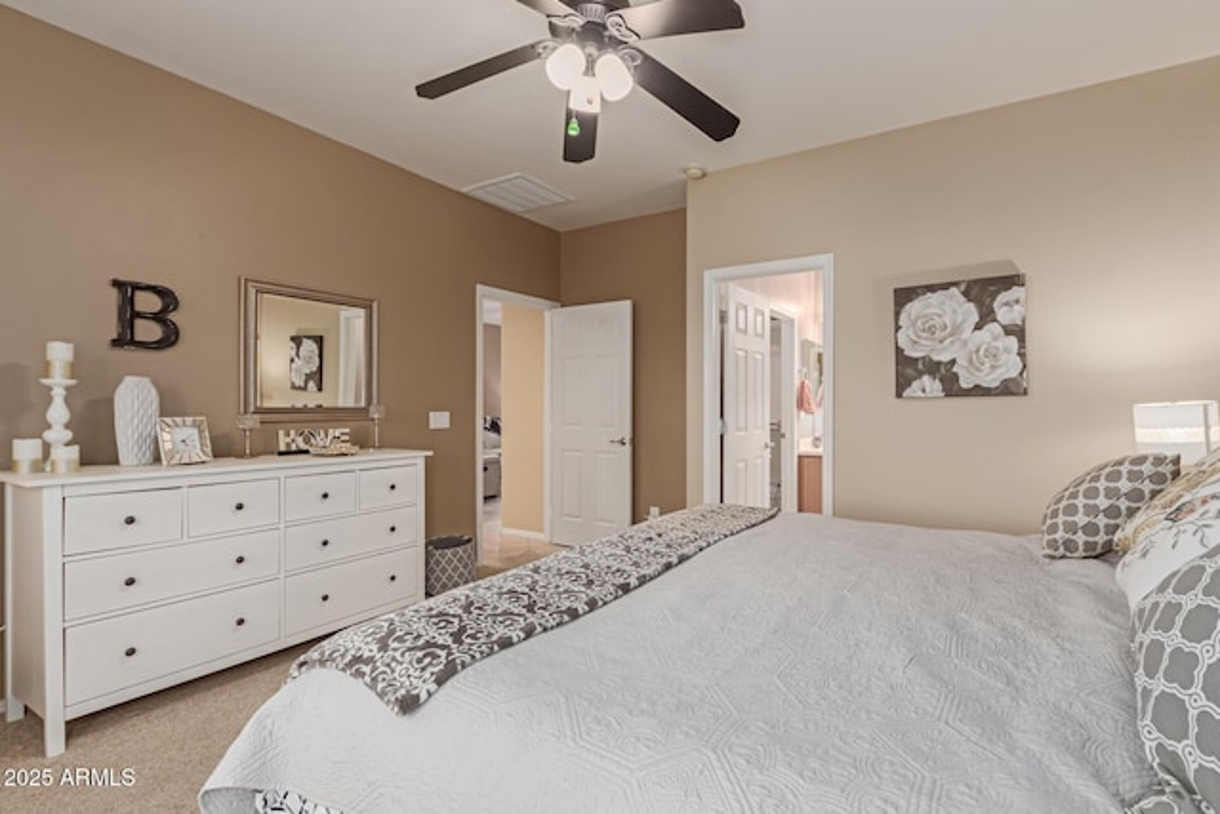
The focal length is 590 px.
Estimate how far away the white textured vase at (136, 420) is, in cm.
245.1
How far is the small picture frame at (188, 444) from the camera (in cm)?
254.3
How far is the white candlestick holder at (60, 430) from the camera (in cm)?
220.9
